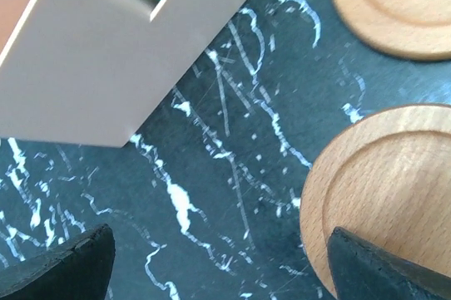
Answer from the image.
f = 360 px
### Camera view: the plain orange-brown round wooden coaster near <439, 203> left or right of the gripper?
right

### How far sideways must you move the gripper to be aligned with the peach plastic desk organiser near <73, 62> in cm?
6.1 to the left

### Work out how far the plain orange-brown round wooden coaster near <439, 203> is from the camera's viewpoint. [cm]
13.3

### How much does the wrist need to advance for the fingertips to be even with the peach plastic desk organiser near <73, 62> in cm?
5.3

